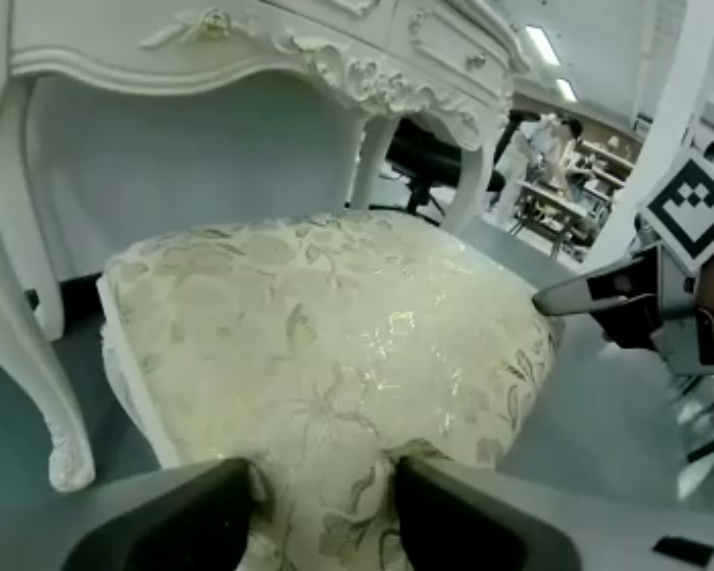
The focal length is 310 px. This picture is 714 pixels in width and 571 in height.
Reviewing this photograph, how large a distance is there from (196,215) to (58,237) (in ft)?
1.089

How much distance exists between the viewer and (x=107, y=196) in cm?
53.1

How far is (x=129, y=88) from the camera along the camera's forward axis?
179mm

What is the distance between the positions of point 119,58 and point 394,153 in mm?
1084

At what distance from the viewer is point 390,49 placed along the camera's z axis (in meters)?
0.375

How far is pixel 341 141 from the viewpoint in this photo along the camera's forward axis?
0.934 m

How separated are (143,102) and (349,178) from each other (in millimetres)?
681

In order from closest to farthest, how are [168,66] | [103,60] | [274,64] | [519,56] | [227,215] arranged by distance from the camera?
[103,60] < [168,66] < [274,64] < [519,56] < [227,215]

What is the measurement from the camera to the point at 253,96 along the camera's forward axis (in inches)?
26.02

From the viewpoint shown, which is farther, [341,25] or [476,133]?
[476,133]

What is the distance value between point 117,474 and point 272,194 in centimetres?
76.9

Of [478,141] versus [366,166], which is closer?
[478,141]

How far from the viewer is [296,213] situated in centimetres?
96.5

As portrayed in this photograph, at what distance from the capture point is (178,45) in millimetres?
189

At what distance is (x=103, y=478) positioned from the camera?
335mm

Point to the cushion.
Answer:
(329, 343)

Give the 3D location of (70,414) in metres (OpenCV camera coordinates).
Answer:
(-0.359, 0.159, 0.273)

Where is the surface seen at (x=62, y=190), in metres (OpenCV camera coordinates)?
(-0.579, -0.206, 0.452)
